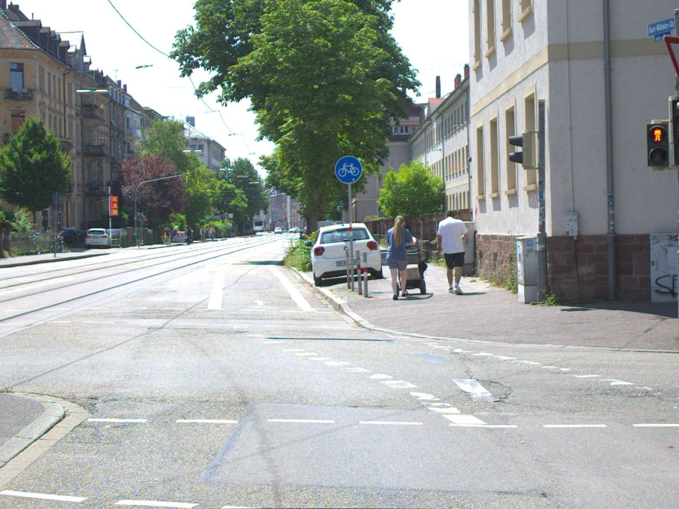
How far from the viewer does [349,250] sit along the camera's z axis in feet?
117

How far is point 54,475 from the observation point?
8.84m

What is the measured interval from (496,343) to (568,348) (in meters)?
1.30

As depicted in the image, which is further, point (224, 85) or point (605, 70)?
point (224, 85)

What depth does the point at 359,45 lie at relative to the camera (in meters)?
52.3

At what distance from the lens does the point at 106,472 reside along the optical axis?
9.04 m

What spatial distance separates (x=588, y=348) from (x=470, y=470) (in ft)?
31.1

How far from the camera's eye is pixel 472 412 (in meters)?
12.3

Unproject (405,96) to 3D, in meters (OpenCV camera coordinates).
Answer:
(2.64, -6.33, 58.68)

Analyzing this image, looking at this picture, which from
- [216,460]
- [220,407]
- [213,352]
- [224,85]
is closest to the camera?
[216,460]

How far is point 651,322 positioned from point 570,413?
29.3 feet

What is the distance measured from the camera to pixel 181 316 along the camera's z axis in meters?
24.1

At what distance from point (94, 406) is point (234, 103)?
5516 cm

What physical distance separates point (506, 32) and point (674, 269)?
10.2 metres

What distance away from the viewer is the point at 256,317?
2414 cm

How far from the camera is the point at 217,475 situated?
896cm

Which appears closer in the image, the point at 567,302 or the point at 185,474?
the point at 185,474

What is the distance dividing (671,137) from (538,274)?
5.33 m

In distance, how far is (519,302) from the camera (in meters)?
24.9

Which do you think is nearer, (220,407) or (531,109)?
(220,407)

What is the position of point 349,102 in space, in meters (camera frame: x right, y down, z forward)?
(0.33, -5.28, 50.87)

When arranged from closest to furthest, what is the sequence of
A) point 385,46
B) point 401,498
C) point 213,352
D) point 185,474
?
1. point 401,498
2. point 185,474
3. point 213,352
4. point 385,46

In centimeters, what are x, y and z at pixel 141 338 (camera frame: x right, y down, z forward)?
(-263, 111, 1934)
